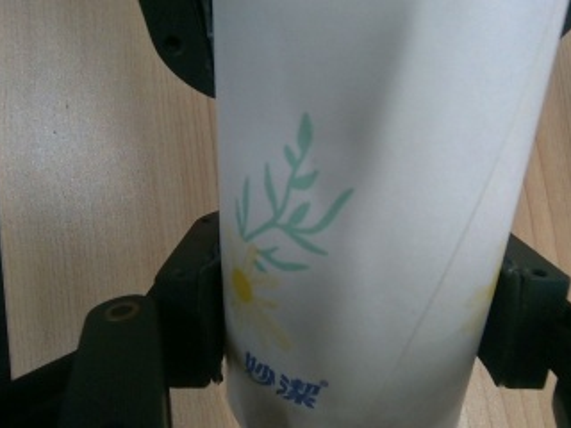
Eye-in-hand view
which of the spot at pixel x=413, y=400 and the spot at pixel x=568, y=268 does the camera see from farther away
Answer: the spot at pixel x=568, y=268
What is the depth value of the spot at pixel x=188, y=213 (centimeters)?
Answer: 16.0 cm
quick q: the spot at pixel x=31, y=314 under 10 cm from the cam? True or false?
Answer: false
